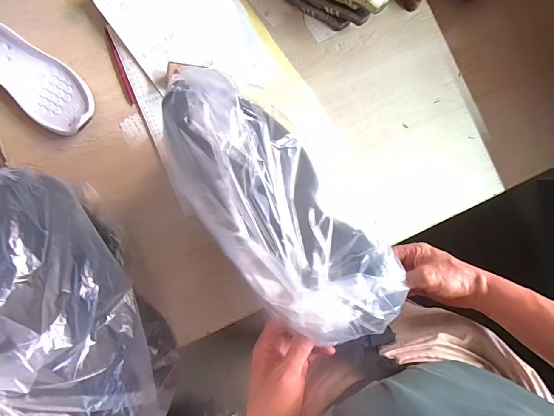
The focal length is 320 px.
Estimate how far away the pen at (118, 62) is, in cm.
55.0
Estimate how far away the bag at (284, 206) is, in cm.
29.1
